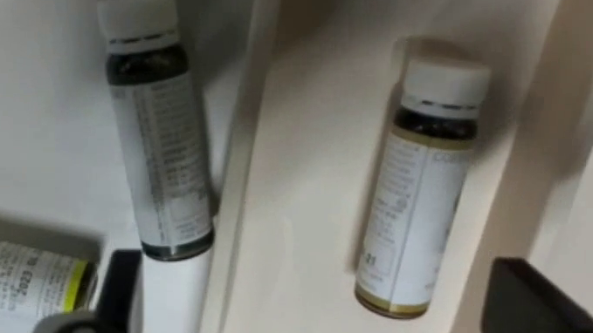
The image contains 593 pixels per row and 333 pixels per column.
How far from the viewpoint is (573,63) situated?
0.197 meters

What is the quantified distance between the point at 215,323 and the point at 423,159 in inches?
3.64

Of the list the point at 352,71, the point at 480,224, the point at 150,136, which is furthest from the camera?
the point at 480,224

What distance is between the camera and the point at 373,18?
0.194 meters

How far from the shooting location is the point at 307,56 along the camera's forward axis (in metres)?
0.196

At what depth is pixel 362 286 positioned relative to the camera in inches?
8.15

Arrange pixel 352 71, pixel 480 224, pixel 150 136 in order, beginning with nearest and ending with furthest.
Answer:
pixel 150 136 < pixel 352 71 < pixel 480 224

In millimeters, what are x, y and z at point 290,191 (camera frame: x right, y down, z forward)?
(-2, 8, 210)

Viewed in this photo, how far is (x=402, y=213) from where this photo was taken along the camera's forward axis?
7.58 inches

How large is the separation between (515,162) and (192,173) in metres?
0.100

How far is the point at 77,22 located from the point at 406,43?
0.320ft

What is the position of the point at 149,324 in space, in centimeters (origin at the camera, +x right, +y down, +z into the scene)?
(-5.3, 5.7, 22.3)

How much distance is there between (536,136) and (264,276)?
0.095 m

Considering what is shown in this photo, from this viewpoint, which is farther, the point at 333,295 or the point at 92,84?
the point at 333,295

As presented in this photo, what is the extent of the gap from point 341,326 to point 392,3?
11.0 cm

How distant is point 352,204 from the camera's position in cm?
21.3

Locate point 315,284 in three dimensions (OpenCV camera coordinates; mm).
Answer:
(6, 41, 223)

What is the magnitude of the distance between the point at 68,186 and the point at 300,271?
0.084 metres

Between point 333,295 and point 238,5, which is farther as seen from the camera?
point 333,295

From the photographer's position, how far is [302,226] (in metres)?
0.215

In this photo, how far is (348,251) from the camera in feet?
0.719

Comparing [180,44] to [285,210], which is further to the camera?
[285,210]

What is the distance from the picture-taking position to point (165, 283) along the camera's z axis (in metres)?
0.218
